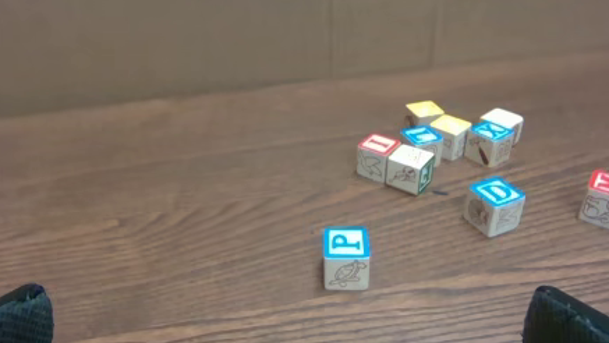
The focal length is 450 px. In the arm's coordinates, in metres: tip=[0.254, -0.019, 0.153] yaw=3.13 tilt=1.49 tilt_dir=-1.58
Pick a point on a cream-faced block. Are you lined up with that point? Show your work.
Cream-faced block: pixel (499, 134)
Where the gripper would land if lowered vertically: below the picture
Offset right in the picture: about 0.194 m
Offset up in the picture: about 0.299 m
Picture right, in the arm's axes = (cos(yaw), sin(yaw)) = (cos(3.13), sin(3.13)) = (-1.000, 0.012)
Picture up, in the arm's axes = (-sin(yaw), cos(yaw)) = (-0.012, -1.000)
Move = offset right * picture right + offset up * picture up = 0.194 * (-1.000, 0.012) + 0.299 * (-0.012, -1.000) = (-0.198, -0.297) m
New position = tip + move = (0.254, -0.019) + (-0.198, -0.297) = (0.056, -0.316) m
Length of the move = sqrt((-0.198)^2 + (-0.297)^2) = 0.357 m
Lined up (within 0.02 m)? 0.357 >= 0.02, so no
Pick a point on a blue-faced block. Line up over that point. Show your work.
Blue-faced block: pixel (346, 257)
Where the gripper would land if lowered vertically: below the picture
Offset right in the picture: about 0.036 m
Offset up in the picture: about 0.153 m
Picture right, in the arm's axes = (cos(yaw), sin(yaw)) = (cos(3.13), sin(3.13)) = (-1.000, 0.012)
Picture up, in the arm's axes = (-sin(yaw), cos(yaw)) = (-0.012, -1.000)
Move = offset right * picture right + offset up * picture up = 0.036 * (-1.000, 0.012) + 0.153 * (-0.012, -1.000) = (-0.038, -0.153) m
New position = tip + move = (0.254, -0.019) + (-0.038, -0.153) = (0.216, -0.172) m
Length of the move = sqrt((-0.038)^2 + (-0.153)^2) = 0.158 m
Lined up before the move (within 0.02 m)? 0.158 >= 0.02, so no
